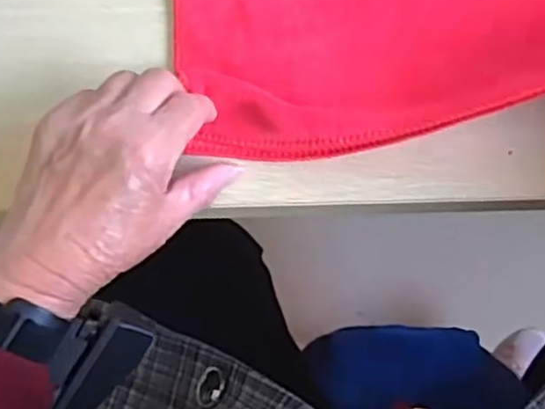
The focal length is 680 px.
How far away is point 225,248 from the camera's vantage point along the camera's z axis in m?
0.753

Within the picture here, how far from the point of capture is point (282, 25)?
1.403 ft

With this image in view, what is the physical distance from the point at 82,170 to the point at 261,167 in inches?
4.04

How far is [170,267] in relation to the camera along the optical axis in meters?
0.752

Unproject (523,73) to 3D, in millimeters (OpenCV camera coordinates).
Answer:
(148, -78, 382)

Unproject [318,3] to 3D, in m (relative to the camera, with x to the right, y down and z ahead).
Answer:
(0.030, -0.130, 0.428)

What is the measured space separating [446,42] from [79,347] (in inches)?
10.56

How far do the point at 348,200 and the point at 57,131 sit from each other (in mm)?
165

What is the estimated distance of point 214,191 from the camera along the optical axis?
1.278ft

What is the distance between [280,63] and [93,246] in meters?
0.159

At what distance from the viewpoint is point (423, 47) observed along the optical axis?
40.3 centimetres

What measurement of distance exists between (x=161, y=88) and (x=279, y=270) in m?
0.939

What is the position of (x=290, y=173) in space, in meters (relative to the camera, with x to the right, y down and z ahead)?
(0.011, -0.019, 0.399)

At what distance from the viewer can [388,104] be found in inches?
15.21

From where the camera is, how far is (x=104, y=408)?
516 mm

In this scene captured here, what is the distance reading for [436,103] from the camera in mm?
382

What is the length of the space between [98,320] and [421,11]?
0.862 ft

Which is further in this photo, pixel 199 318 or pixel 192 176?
pixel 199 318

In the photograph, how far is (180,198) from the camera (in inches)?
14.77
